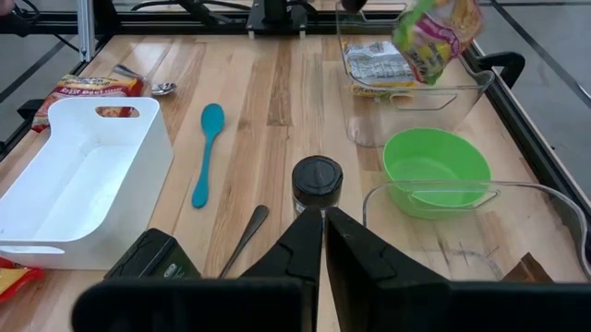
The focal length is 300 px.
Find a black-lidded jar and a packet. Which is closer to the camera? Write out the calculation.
Black-lidded jar: pixel (317, 173), depth ≈ 25.8 cm
Packet: pixel (440, 27), depth ≈ 34.5 cm
Compare the depths: 25.8 < 34.5
Answer: black-lidded jar
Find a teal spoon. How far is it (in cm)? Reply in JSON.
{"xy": [212, 115], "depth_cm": 45.5}
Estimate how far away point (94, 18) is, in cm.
60.1
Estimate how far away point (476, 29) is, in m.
0.350
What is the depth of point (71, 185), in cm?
38.2
